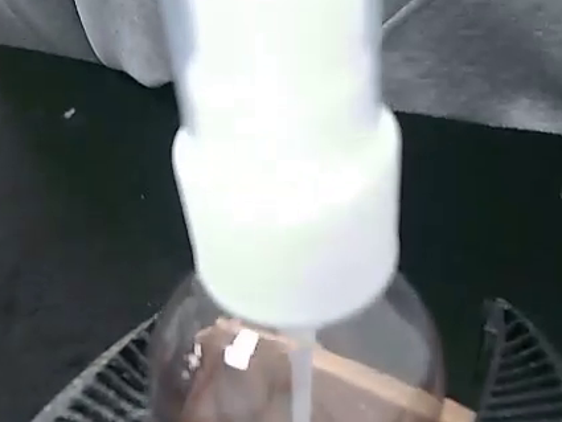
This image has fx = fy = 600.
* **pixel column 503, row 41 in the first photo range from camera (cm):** 23.9
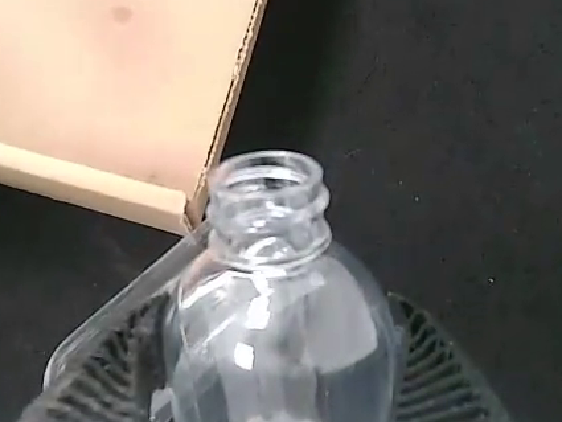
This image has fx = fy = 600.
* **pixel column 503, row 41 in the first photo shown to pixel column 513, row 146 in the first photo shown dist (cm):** 4.7
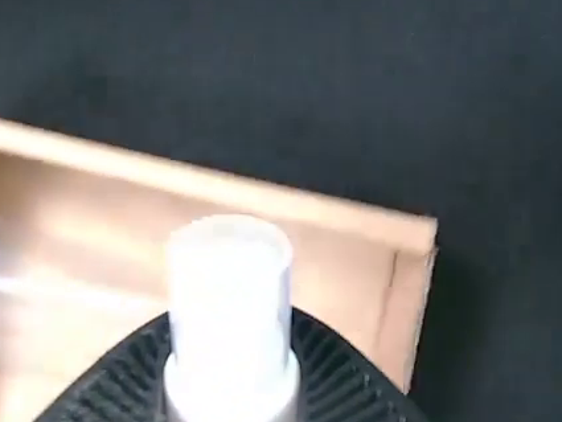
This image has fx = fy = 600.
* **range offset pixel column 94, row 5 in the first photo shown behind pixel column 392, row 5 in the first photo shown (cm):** 5.8
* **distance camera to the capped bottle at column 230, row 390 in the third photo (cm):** 10.2
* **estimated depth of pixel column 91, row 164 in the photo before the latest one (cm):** 21.5
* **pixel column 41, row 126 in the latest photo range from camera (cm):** 20.9
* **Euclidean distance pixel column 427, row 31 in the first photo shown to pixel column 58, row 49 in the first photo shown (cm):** 23.2
